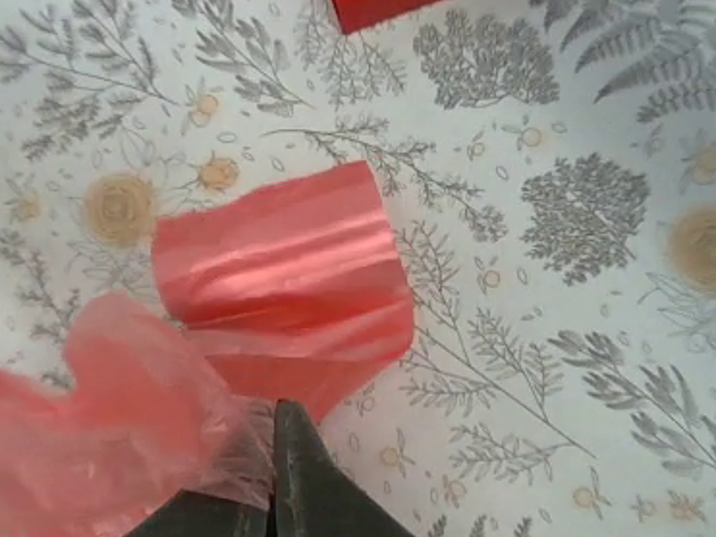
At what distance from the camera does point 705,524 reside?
1.117ft

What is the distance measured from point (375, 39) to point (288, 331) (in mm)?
245

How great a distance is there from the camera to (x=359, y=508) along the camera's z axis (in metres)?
0.091

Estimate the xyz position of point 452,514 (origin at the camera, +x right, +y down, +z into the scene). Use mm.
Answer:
(43, 113, 347)

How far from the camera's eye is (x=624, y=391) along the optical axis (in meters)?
0.354

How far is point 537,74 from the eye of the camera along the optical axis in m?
0.389

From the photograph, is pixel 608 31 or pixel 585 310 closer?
pixel 585 310

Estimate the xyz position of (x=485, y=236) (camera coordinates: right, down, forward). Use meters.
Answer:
(0.060, -0.015, 0.373)

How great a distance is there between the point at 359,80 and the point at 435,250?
96mm

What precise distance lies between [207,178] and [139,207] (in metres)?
0.038

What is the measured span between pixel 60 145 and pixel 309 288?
264 millimetres

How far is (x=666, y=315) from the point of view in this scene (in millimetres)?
360

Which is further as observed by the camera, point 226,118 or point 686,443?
point 226,118

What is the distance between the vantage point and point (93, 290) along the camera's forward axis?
14.98 inches

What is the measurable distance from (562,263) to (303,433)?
10.54 inches

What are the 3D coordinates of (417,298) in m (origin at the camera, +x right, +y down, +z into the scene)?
(0.028, 0.015, 0.370)

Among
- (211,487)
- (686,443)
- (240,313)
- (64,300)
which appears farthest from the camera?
(64,300)

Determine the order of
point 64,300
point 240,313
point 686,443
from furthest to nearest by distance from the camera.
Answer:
point 64,300 > point 686,443 > point 240,313

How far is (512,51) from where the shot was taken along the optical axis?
39.2 centimetres

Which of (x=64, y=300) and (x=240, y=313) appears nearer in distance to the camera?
(x=240, y=313)

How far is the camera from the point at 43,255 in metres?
0.386

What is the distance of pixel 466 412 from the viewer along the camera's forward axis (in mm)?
357

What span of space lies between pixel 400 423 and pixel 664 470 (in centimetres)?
11.9
